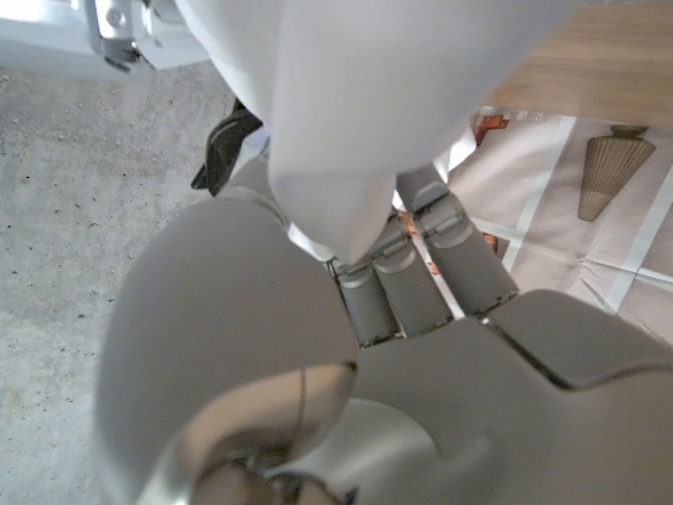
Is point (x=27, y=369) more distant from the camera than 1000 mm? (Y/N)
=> N
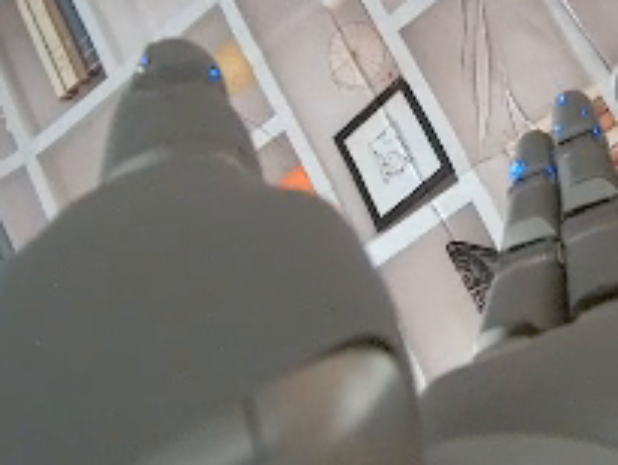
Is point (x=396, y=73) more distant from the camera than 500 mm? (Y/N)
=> Y
